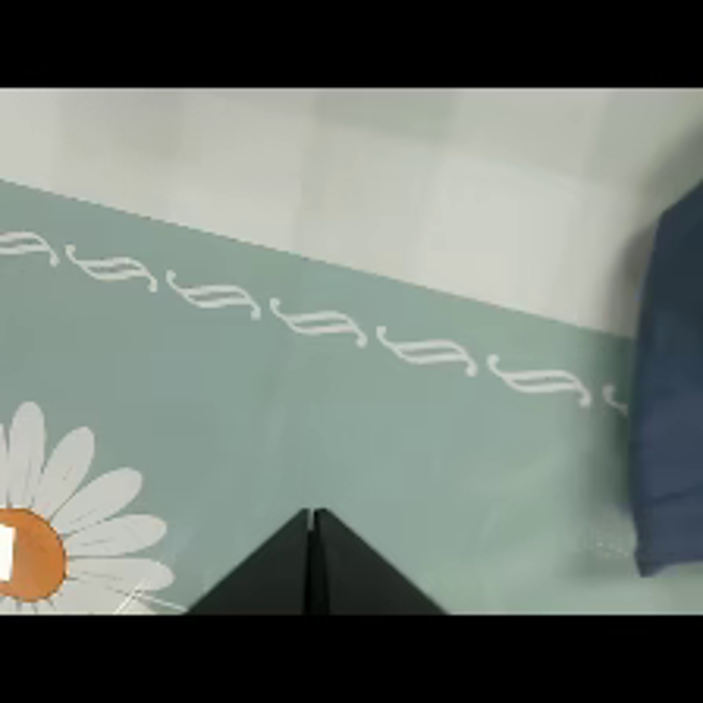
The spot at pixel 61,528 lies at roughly 287 mm from the camera.
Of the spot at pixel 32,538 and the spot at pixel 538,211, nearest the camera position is the spot at pixel 538,211.
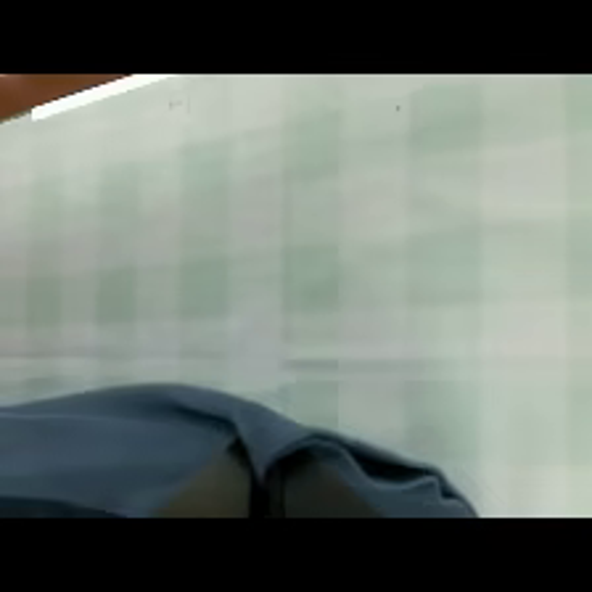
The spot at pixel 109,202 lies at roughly 448 mm from the camera.
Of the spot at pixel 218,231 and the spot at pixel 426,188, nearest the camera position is the spot at pixel 426,188.
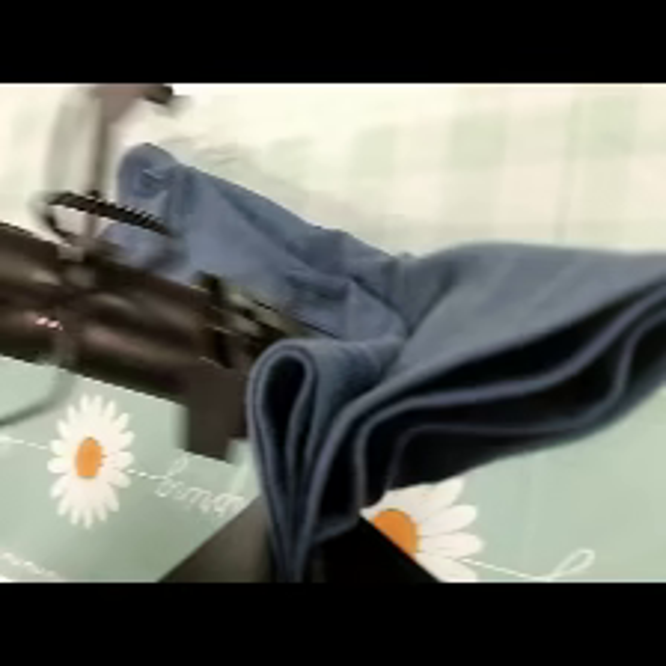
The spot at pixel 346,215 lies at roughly 502 mm from the camera.
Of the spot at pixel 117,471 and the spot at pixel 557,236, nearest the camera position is the spot at pixel 557,236.
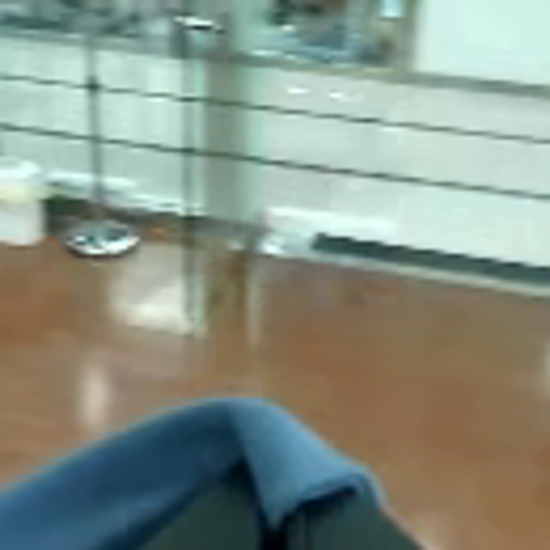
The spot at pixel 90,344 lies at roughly 1286 mm from the camera.
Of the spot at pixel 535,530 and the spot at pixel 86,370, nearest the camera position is the spot at pixel 535,530.
